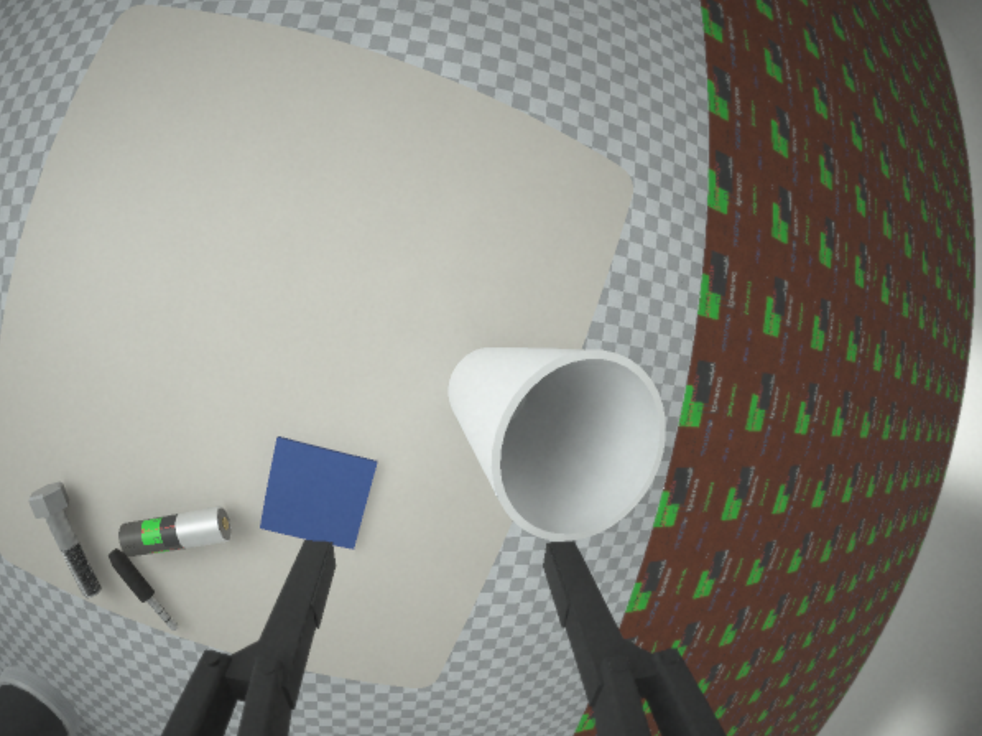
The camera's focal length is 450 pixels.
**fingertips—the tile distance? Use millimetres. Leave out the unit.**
125

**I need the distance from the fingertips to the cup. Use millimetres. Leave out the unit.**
102

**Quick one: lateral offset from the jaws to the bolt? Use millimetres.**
234 to the left

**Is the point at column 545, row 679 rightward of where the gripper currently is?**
yes

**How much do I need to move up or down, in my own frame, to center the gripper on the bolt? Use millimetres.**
47 down

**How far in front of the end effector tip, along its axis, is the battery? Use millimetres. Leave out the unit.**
65

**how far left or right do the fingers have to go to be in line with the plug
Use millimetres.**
193 to the left

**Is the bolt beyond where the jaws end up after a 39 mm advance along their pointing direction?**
yes

